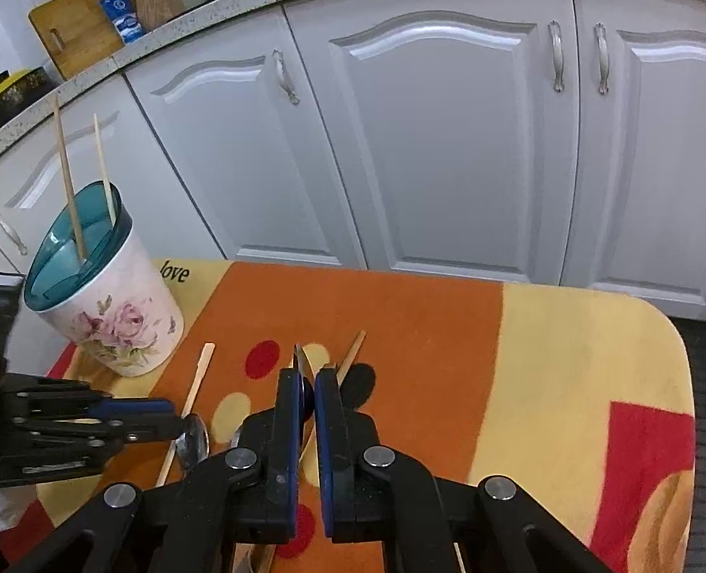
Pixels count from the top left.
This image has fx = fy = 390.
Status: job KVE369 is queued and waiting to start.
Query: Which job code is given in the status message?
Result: KVE369
Query: I need the actual distance from the point at (459, 239) to the point at (154, 472), not the on-screen one. (in centimeters)
Result: 67.6 cm
Query: The floral holder at (106, 289) is how far from the camera? (in centimeters)
Result: 24.3 cm
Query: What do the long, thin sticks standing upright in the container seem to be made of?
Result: They seem to be made of wood or bamboo.
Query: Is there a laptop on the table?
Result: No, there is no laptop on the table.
Query: Say how much deeper the point at (593, 284) sits than the point at (198, 269). (in centimeters)
Result: 30.9 cm
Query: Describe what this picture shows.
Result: Black robotic grippers reach over a table with a colorful orange, yellow and red cover, where a flower-decorated container, chopsticks and a spoon can be seen in front of pale kitchen cabinets.
Query: What is the direct line distance between the point at (133, 237) and the floral holder at (106, 289)? (in centimeters)
Result: 4.7 cm
